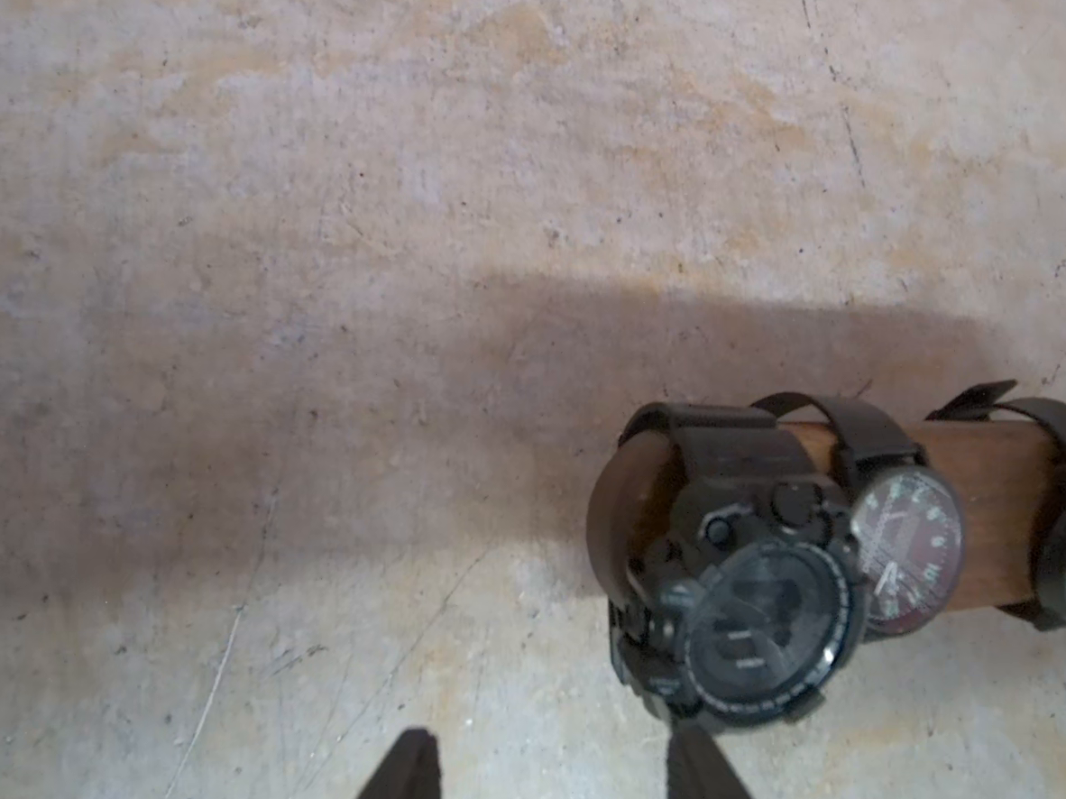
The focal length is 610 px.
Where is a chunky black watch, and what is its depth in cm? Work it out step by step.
Location: (740, 611)
Edge pixels: (630, 560), (859, 573)
Apparent span = √((859 - 630)² + (573 - 560)²) = 229 px
Physical span ≈ 4.6 cm
Distance = focal length · physical span / apparent span = 610 · 4.6 / 229 = 12.3 cm
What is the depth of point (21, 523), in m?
0.169
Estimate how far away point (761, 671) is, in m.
0.126
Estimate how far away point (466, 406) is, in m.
0.214
